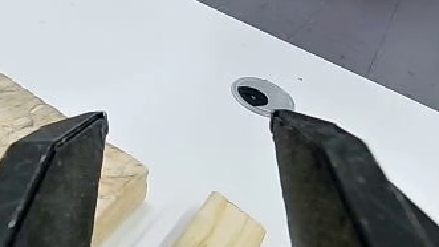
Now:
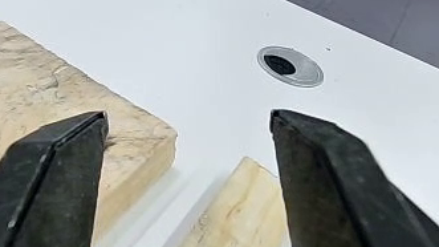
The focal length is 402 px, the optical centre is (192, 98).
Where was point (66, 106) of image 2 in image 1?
hidden
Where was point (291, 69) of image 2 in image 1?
[263, 100]
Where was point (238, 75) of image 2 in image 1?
[212, 106]
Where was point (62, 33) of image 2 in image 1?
[42, 68]
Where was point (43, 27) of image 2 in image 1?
[22, 62]
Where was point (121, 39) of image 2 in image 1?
[99, 72]
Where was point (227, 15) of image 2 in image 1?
[204, 46]
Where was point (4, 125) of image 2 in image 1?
out of view
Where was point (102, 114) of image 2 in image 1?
on the gripper
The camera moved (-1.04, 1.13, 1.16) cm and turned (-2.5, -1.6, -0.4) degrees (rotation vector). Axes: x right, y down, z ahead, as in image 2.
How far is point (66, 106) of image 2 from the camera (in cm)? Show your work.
Same point in image 1: hidden, so can't triangulate
Estimated depth ≈ 19.9 cm
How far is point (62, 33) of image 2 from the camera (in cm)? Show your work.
Same point in image 1: (42, 68)
Lens distortion: small
With the camera's turn undone = (42, 68) rotated by (2.5, 1.6, 0.4) degrees = (54, 50)
Shift in y = 50 - 33 = 17 px
Pixels from centre = 50 - 98 = -48 px
Depth = (focal length × move down - pixels from centre × move ahead) / shift = (402 × 1.13 - (-48) × 1.16) / 17 = (454.26 - (-55.68)) / 17 = 509.94 / 17 = 30.0 cm
